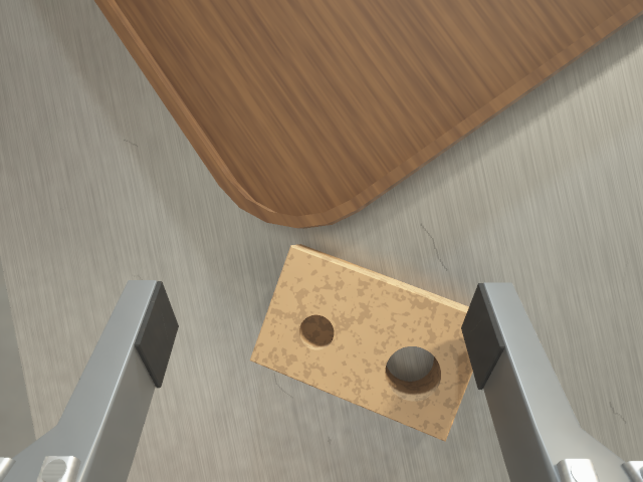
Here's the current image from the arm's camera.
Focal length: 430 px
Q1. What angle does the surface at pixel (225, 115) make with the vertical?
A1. 90 degrees

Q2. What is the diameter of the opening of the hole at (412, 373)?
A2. 2 centimeters

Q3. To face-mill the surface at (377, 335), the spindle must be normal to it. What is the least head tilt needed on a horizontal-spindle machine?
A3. 90 degrees

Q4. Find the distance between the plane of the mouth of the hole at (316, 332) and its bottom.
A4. 1 centimeter

